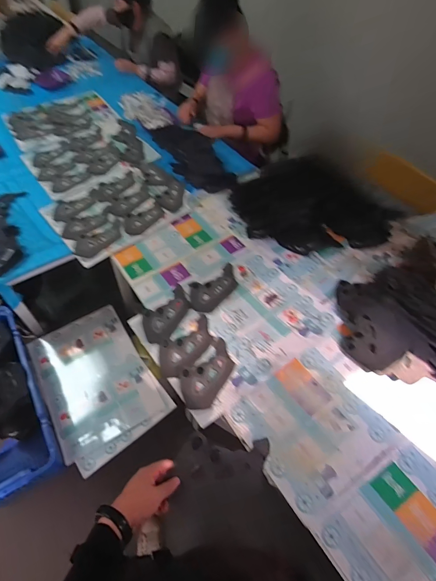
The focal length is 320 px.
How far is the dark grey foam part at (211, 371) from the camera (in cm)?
90.9
